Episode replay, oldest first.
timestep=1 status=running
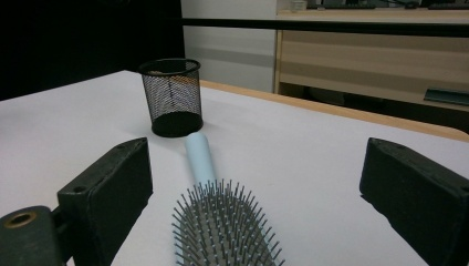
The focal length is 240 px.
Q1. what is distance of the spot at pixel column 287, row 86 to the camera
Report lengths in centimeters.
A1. 174.3 cm

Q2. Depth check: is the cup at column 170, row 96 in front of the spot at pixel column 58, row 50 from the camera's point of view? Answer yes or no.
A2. yes

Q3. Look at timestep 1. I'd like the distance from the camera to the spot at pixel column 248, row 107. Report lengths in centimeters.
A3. 45.9 cm

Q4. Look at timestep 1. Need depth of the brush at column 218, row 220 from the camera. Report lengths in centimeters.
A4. 17.6 cm

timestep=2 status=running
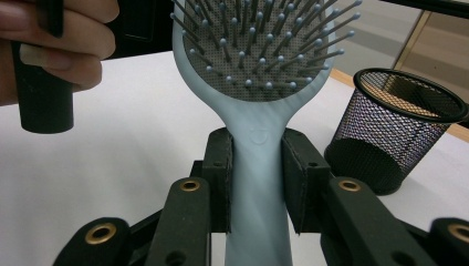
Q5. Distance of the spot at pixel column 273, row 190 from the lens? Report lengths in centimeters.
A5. 8.8 cm

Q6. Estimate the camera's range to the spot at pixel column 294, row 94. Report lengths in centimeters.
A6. 9.6 cm

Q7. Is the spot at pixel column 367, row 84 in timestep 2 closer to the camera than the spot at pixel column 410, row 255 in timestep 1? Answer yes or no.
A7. no

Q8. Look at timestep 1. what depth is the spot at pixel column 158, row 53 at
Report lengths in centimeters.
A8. 143.3 cm

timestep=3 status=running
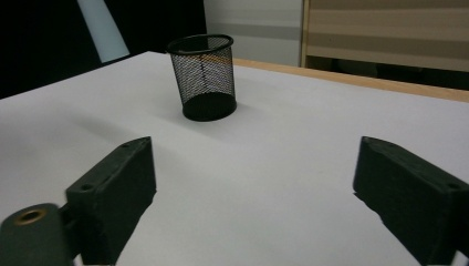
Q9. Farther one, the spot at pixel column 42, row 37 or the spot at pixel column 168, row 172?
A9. the spot at pixel column 42, row 37

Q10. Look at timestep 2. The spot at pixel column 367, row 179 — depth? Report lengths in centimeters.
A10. 23.5 cm

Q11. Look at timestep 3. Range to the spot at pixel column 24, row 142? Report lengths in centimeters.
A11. 33.4 cm

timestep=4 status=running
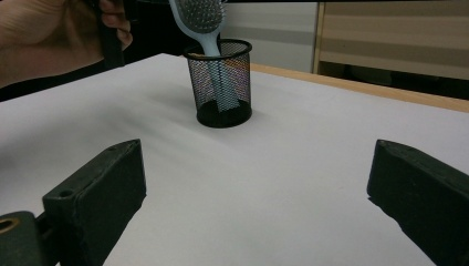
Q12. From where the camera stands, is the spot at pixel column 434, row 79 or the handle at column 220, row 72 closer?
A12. the handle at column 220, row 72

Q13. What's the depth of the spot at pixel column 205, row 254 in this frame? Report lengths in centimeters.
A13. 18.1 cm

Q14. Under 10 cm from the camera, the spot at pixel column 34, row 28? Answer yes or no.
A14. no

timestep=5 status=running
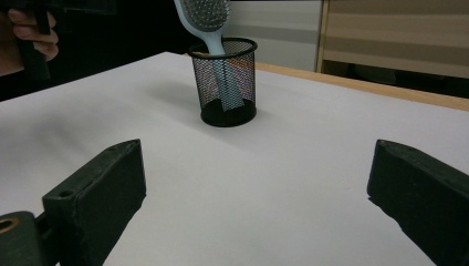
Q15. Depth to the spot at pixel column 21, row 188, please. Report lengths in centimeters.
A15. 25.7 cm

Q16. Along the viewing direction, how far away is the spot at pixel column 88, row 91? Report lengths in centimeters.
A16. 48.4 cm

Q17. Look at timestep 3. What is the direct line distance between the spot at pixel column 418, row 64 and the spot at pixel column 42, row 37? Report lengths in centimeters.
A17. 163.7 cm

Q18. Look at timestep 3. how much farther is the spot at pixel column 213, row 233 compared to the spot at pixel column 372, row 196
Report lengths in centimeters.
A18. 10.3 cm

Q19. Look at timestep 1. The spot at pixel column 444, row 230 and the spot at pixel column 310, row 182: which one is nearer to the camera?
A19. the spot at pixel column 444, row 230

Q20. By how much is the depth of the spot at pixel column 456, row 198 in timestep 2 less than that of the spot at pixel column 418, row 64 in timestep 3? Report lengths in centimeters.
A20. 92.4 cm

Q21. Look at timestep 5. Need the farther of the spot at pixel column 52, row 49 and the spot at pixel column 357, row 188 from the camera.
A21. the spot at pixel column 52, row 49

